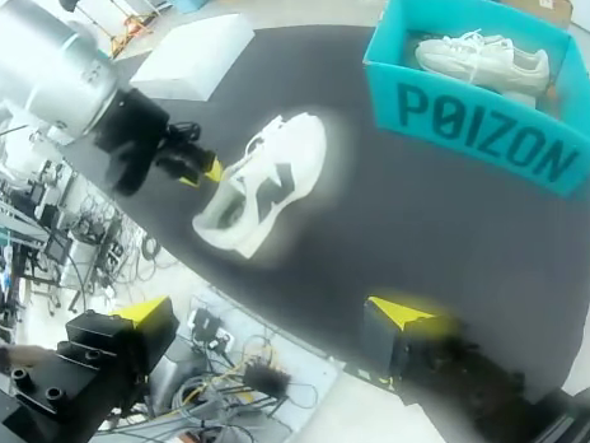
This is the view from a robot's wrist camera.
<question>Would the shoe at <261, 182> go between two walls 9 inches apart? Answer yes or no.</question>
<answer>yes</answer>
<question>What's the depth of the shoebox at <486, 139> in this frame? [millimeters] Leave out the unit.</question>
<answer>302</answer>
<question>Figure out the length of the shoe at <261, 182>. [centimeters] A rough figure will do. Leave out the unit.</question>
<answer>29</answer>
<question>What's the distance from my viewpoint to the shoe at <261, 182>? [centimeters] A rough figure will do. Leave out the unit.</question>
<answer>42</answer>
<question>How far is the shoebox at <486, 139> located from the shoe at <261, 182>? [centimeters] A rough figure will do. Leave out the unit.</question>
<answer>37</answer>
